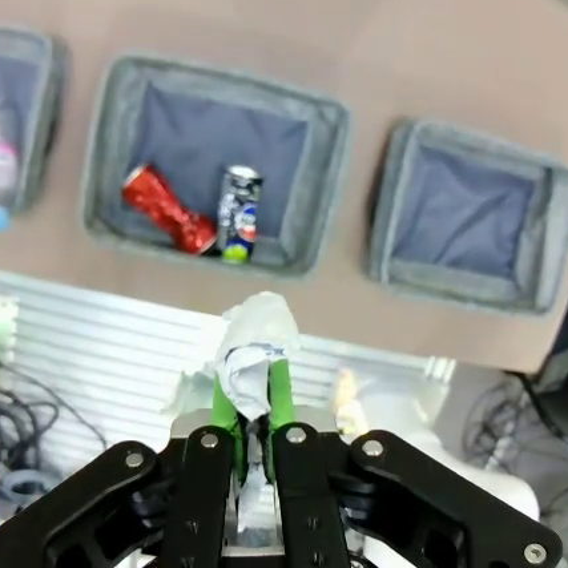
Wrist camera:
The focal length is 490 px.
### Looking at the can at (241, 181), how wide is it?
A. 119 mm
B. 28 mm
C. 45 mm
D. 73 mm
C.

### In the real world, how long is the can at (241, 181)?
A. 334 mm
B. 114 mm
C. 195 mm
B.

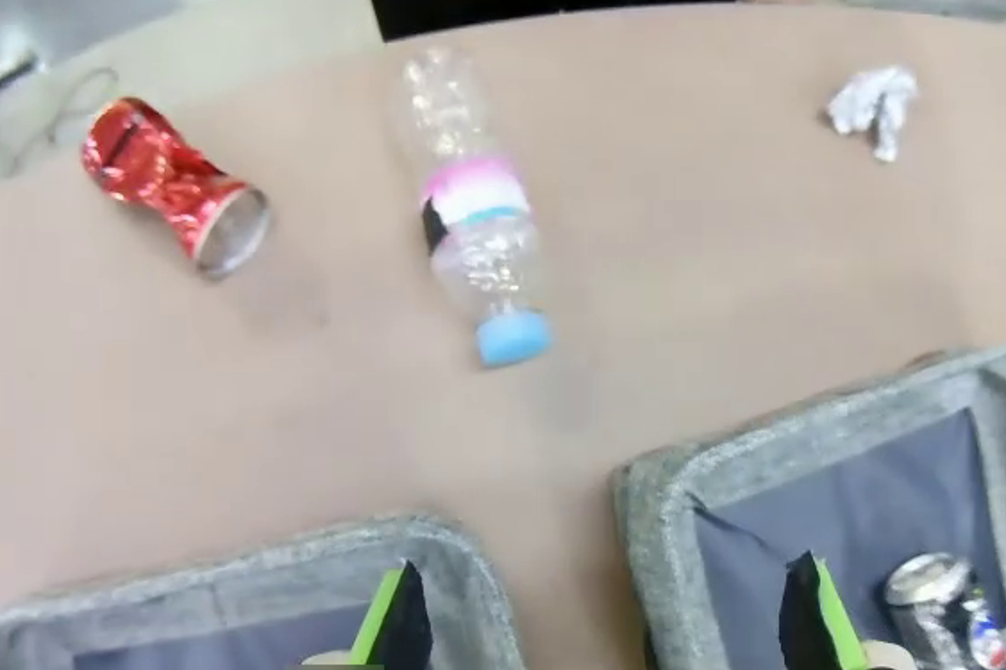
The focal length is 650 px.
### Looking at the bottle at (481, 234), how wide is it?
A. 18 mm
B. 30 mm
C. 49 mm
C.

